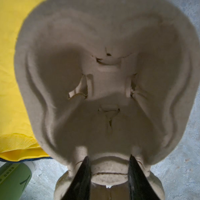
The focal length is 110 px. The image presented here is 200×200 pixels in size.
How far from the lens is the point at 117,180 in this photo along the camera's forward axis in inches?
3.39

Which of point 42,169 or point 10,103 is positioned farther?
point 42,169

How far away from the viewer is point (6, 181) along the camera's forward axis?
225 millimetres

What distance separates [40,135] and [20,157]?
0.169 m

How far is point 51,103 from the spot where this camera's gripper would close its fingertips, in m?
0.064

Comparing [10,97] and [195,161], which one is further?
[195,161]

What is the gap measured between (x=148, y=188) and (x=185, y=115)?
0.159ft

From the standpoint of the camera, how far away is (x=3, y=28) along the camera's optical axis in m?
0.142

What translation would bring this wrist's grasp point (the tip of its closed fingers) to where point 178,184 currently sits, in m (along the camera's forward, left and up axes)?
(0.161, -0.181, -0.138)

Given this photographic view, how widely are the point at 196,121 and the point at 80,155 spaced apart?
0.762 feet

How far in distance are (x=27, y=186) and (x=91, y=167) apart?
1.119 feet

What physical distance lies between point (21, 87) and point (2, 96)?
0.511ft

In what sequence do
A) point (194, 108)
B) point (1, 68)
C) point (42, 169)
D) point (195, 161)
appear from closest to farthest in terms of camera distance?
point (1, 68) < point (194, 108) < point (195, 161) < point (42, 169)

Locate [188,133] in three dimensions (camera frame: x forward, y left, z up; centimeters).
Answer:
(21.4, -17.8, -6.3)

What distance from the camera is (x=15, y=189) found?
0.232m

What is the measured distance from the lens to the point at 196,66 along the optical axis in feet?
0.190

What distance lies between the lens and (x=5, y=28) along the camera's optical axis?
141 mm

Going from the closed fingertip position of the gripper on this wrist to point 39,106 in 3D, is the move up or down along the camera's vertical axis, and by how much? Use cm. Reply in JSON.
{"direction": "up", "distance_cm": 4.6}

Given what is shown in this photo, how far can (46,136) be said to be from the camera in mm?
83

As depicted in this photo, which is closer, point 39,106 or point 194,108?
point 39,106

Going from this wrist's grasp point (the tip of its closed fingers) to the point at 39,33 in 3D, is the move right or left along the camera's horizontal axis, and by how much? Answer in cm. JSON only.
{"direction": "left", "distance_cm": 3.6}

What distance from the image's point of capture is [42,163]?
0.933 ft

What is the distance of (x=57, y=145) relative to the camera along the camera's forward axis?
8.6 centimetres

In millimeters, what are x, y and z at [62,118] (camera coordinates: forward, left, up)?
(91, 29, -14)

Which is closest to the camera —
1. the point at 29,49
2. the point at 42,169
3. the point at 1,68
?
the point at 29,49

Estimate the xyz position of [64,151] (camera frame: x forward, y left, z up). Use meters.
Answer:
(0.087, 0.027, -0.036)
